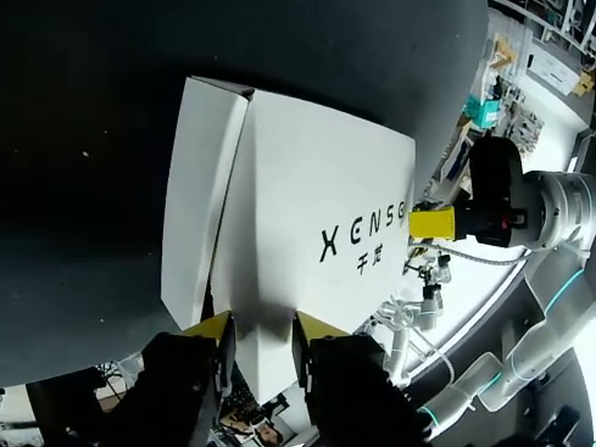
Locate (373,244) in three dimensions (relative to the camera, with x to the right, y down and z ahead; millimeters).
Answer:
(51, 14, 168)

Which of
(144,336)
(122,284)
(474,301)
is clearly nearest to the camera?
(122,284)

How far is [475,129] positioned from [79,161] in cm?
464.4

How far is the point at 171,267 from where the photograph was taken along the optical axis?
0.12 metres

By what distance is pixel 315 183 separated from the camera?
0.10 m

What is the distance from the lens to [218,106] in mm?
76

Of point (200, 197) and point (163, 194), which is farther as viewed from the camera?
point (163, 194)

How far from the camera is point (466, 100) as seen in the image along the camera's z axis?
1.703ft

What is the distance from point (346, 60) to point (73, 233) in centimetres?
18.8

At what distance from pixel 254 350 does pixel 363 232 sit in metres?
0.09

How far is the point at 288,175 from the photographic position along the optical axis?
8.8 centimetres

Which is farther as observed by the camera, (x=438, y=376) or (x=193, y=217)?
(x=438, y=376)

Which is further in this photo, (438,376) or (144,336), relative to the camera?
(438,376)

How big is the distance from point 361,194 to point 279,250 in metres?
0.06

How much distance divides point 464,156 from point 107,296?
454.4cm

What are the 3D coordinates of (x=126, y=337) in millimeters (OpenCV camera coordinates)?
(-128, 90, 150)

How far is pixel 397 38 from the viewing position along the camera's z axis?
0.17m

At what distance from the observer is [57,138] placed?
59 mm

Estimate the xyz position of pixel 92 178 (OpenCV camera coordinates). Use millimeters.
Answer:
(-84, -19, 80)

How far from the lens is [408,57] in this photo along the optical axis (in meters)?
0.20

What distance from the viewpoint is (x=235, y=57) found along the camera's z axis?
0.10m

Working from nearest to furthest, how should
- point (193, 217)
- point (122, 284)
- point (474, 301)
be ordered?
point (193, 217) → point (122, 284) → point (474, 301)

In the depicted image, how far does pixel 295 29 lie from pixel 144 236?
0.445ft
